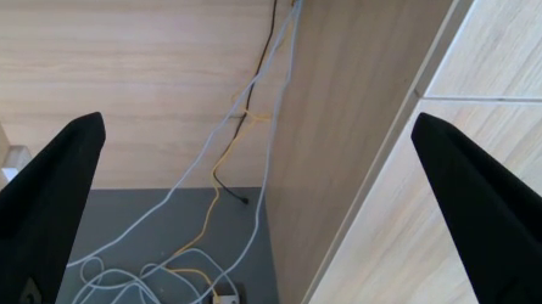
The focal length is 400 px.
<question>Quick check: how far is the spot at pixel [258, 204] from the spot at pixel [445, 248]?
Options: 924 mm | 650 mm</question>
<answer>650 mm</answer>
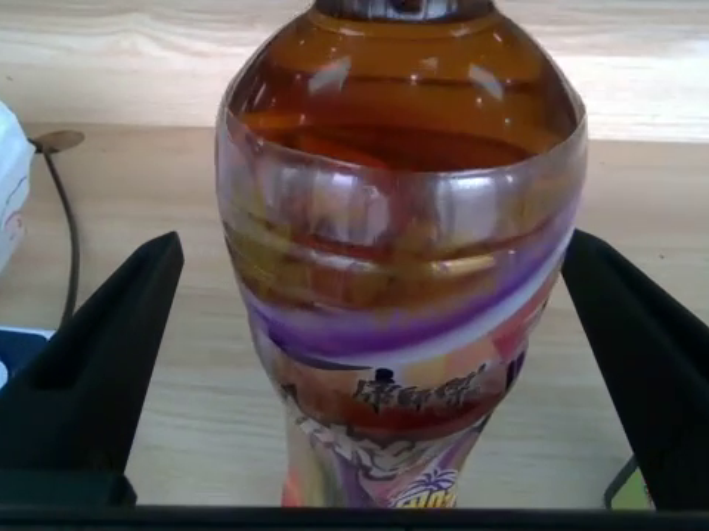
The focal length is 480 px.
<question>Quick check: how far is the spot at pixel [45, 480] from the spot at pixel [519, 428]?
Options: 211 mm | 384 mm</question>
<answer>211 mm</answer>
